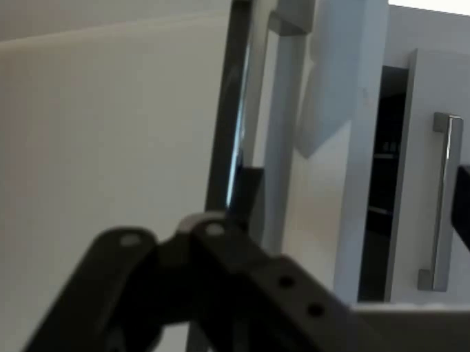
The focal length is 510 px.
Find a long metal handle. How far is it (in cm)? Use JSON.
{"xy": [446, 121], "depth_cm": 43.3}
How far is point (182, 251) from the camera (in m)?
0.119
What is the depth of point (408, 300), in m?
0.416
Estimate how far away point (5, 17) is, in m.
0.361
